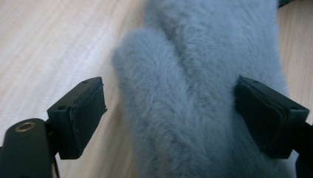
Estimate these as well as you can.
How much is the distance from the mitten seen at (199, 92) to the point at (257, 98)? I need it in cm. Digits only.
2.8
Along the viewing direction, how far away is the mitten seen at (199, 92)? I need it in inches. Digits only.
3.5
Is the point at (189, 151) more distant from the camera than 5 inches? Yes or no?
No
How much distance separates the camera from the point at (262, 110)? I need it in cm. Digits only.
7.0
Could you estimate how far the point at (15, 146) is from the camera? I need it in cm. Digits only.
5.5
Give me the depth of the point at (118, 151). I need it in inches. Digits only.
4.5
